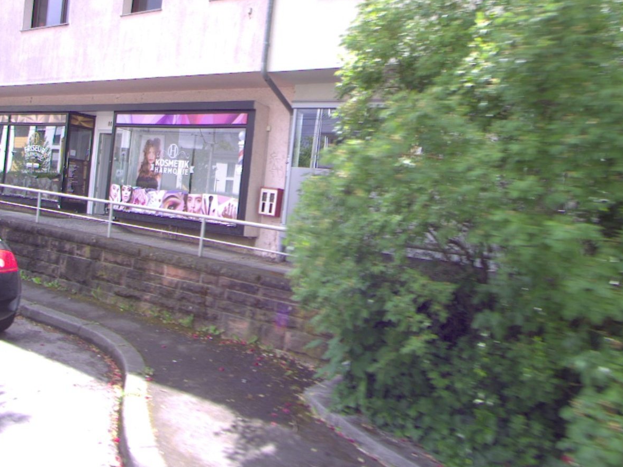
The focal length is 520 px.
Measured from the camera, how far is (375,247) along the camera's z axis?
321 cm

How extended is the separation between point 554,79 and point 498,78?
11.1 inches

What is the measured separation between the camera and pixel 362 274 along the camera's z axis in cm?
355

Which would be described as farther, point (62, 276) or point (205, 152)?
point (205, 152)

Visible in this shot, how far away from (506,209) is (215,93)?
29.9 ft

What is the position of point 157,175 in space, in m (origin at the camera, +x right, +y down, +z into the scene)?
(-3.42, -1.25, 11.47)

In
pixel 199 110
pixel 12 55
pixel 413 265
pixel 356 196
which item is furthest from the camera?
pixel 12 55

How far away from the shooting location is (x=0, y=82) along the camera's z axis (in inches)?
489

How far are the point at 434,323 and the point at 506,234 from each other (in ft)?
8.14

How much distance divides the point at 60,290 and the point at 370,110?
16.0 ft

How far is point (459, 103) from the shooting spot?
2681 millimetres

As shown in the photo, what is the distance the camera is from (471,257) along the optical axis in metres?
2.64

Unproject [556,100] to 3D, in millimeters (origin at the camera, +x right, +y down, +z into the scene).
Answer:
(995, -522, 2156)

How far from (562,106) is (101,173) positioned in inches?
483

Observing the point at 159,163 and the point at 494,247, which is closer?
the point at 494,247

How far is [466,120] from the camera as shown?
8.33 ft

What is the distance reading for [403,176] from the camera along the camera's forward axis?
218 centimetres

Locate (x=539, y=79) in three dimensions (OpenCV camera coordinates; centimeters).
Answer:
(94, -61, 218)

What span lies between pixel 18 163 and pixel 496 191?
18173mm

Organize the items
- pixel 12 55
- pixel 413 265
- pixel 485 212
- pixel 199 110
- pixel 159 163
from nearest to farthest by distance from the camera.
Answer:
pixel 485 212 < pixel 413 265 < pixel 199 110 < pixel 159 163 < pixel 12 55

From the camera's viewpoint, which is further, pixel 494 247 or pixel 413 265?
pixel 413 265

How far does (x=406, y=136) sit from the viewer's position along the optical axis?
2244mm

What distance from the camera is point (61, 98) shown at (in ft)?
42.2
